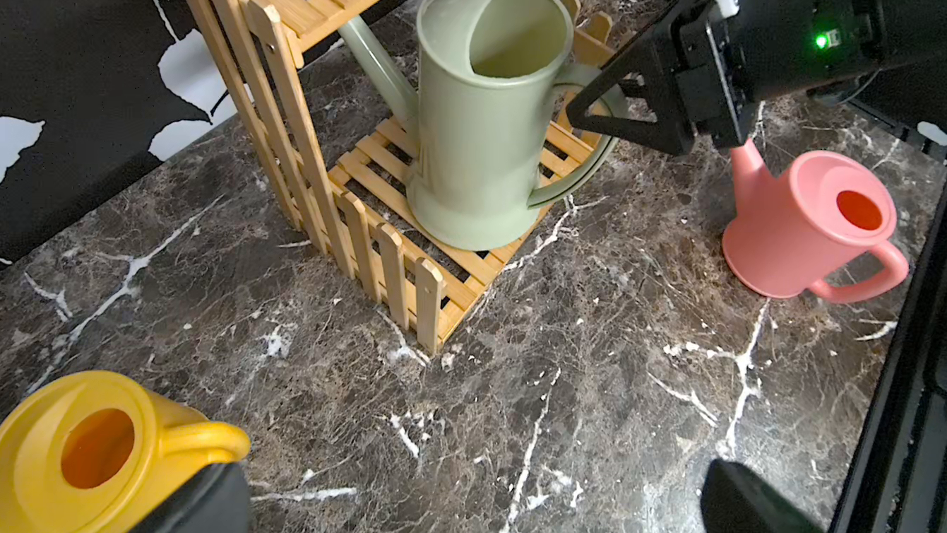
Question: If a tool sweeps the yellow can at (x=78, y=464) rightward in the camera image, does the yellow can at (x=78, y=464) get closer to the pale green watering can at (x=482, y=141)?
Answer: yes

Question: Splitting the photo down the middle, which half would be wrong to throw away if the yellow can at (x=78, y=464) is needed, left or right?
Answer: left

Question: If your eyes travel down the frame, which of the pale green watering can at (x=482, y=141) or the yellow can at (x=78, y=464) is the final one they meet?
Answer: the yellow can

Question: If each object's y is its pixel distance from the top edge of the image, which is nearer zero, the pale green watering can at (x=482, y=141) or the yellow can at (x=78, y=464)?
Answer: the pale green watering can

